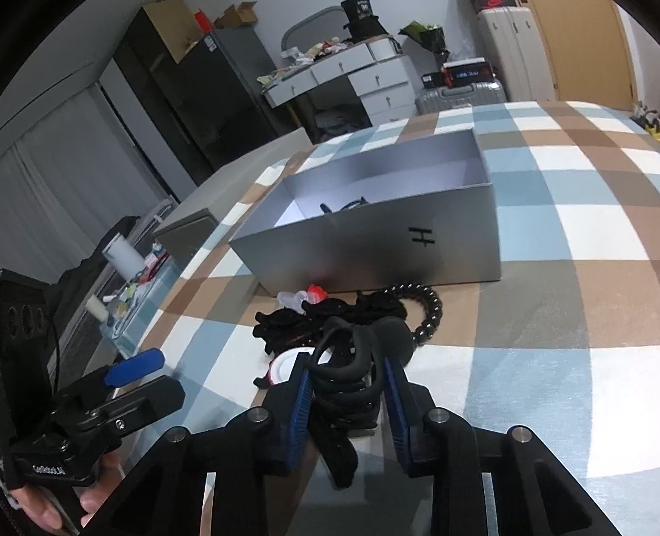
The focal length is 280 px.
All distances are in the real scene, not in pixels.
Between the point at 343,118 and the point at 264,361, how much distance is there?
1.976 m

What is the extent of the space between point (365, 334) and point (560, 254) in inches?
5.34

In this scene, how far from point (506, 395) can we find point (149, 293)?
0.941 meters

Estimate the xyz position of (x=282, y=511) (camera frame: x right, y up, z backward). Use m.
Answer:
(-0.027, -0.122, -0.099)

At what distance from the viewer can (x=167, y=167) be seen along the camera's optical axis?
8.428 ft

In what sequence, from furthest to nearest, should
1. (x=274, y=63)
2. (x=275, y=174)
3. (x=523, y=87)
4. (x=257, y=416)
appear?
(x=274, y=63), (x=523, y=87), (x=275, y=174), (x=257, y=416)

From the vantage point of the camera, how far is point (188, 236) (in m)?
0.601

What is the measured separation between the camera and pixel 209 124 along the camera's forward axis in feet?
6.571

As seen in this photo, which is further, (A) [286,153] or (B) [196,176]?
(B) [196,176]

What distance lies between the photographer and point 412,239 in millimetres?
144

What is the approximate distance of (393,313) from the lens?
153mm

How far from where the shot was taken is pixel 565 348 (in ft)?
0.307

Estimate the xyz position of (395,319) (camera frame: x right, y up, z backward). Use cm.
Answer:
(3.1, -2.5, -12.8)

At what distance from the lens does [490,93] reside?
3.157 ft

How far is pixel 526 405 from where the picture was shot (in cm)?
8.8

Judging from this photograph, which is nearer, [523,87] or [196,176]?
[523,87]

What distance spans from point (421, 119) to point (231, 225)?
0.386m

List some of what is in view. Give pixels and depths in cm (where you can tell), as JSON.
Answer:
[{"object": "small clear-and-red clip", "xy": [304, 297]}, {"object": "black beaded bracelet", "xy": [430, 309]}, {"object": "open silver-grey cardboard box", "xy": [387, 242], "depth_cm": 15.2}]
